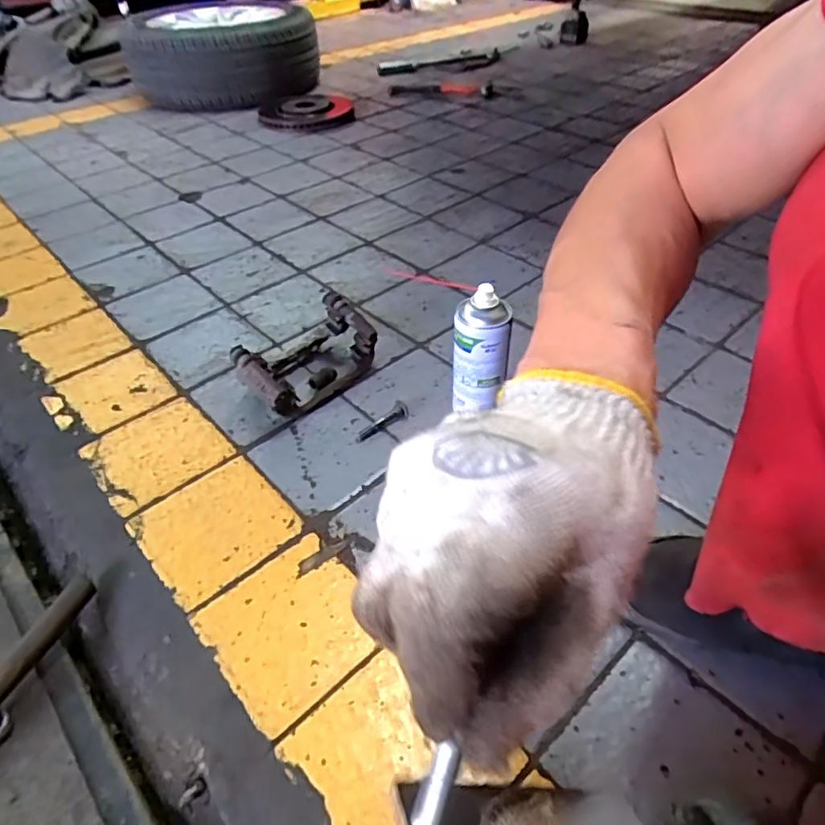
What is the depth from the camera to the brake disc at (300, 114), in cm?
163.6
